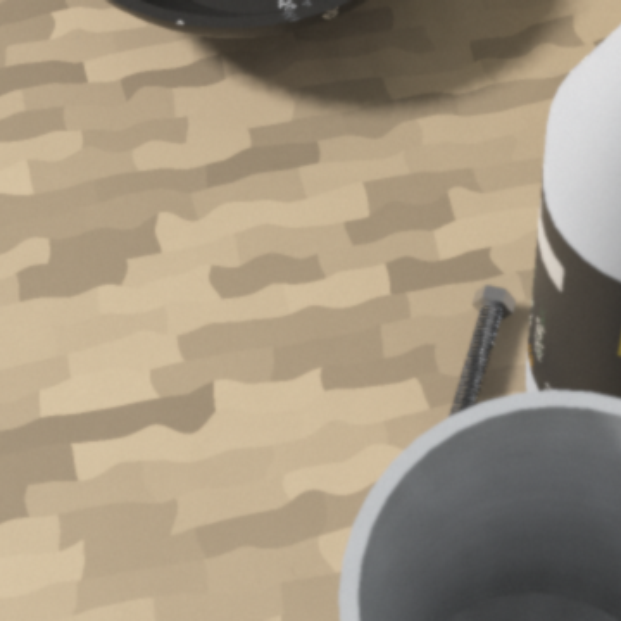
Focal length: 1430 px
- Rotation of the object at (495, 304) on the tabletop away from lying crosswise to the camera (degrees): 72
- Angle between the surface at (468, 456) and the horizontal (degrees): 90
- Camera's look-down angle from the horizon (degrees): 60
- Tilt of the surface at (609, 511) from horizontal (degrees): 90
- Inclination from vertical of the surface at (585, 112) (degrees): 25
